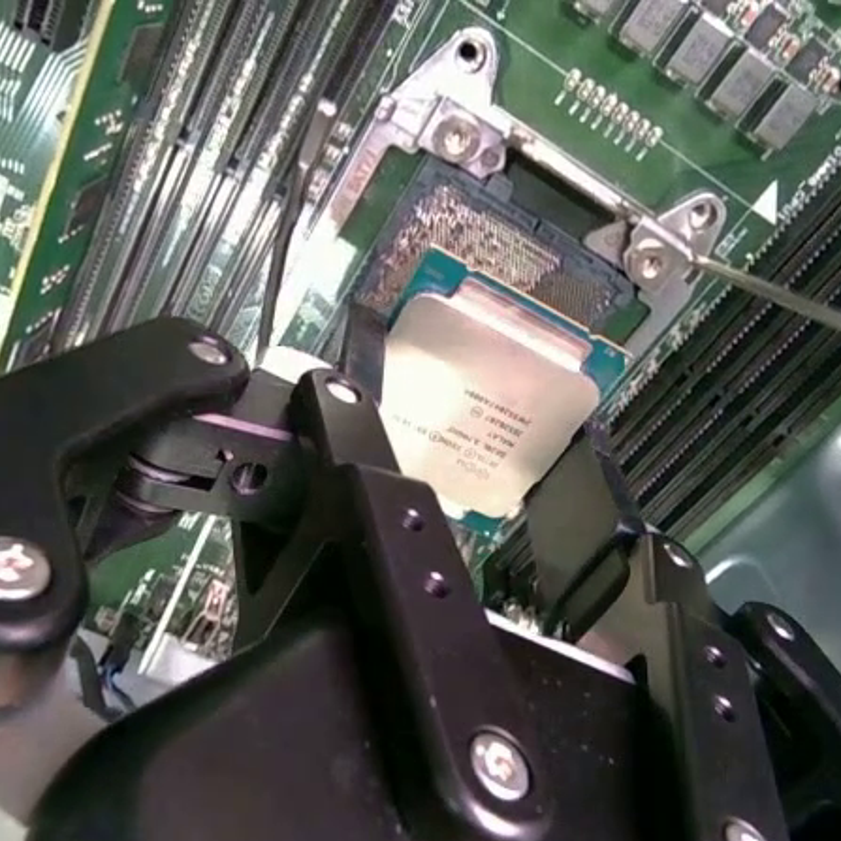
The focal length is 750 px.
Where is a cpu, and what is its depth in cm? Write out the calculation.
Pixel: (508, 367)
Edge pixels: (389, 333), (563, 449)
Size in the image = √((563 − 389)² + (449 − 333)²) = 209 px
Real size ≈ 4.2 cm
Distance from the camera = focal length × real size ÷ size in the image = 750 × 4.2 ÷ 209 = 15.1 cm
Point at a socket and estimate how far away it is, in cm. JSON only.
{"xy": [471, 234], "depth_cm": 15.1}
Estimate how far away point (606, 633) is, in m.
0.11
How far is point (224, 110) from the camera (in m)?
0.14
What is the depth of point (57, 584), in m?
0.06
